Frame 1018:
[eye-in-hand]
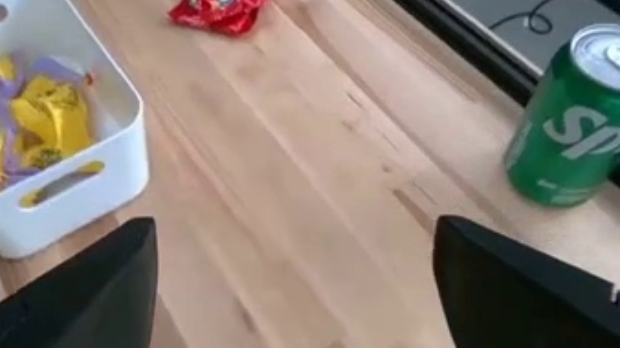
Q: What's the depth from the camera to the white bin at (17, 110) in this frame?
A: 16.1 in
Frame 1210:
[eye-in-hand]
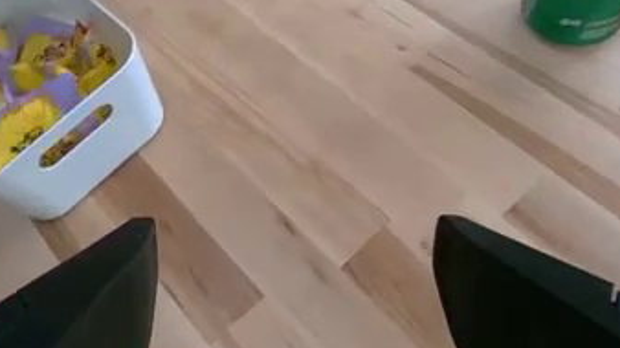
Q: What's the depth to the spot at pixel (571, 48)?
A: 16.3 in
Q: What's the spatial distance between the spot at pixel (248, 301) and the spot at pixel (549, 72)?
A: 9.7 in
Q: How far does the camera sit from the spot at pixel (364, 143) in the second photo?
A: 15.8 in
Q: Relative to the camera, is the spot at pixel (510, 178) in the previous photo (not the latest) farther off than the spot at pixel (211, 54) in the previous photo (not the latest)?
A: No
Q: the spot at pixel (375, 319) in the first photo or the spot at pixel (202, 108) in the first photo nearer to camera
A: The spot at pixel (375, 319) in the first photo
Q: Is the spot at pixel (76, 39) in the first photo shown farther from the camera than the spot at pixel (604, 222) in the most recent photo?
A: Yes
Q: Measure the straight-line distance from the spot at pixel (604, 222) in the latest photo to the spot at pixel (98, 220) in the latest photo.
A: 12.4 in
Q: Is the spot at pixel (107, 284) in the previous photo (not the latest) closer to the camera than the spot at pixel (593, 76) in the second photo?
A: Yes
